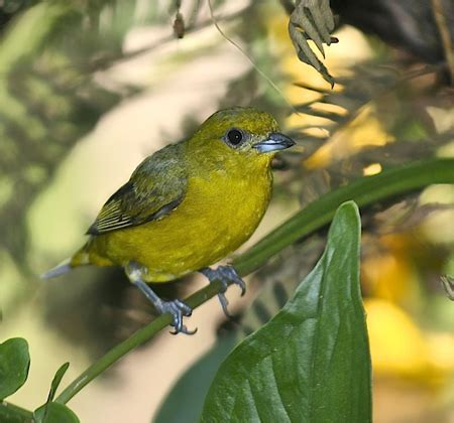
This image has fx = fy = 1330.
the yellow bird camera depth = 44 centimeters
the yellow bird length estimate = 9 centimeters
